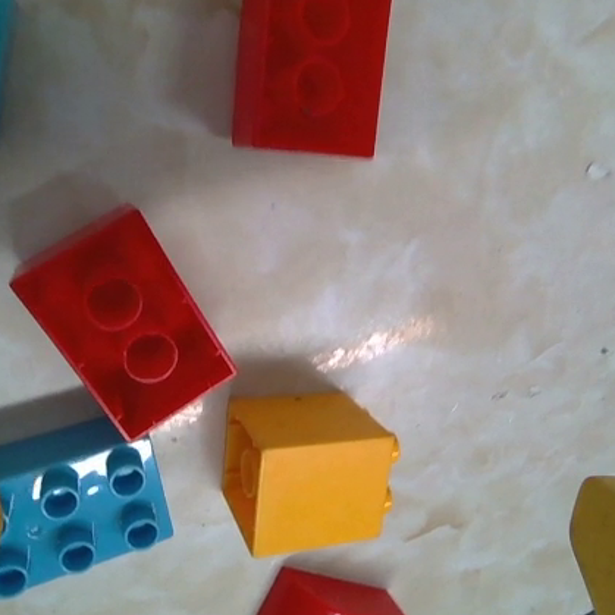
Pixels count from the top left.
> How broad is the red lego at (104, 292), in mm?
The red lego at (104, 292): about 31 millimeters.
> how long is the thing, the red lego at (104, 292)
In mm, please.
I'd put the red lego at (104, 292) at 49 millimeters.
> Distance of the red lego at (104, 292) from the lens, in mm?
131 millimeters, roughly.
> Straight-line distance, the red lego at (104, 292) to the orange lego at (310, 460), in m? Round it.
Approximately 0.07 meters.
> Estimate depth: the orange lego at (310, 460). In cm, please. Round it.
The orange lego at (310, 460) sits about 15 centimeters away.
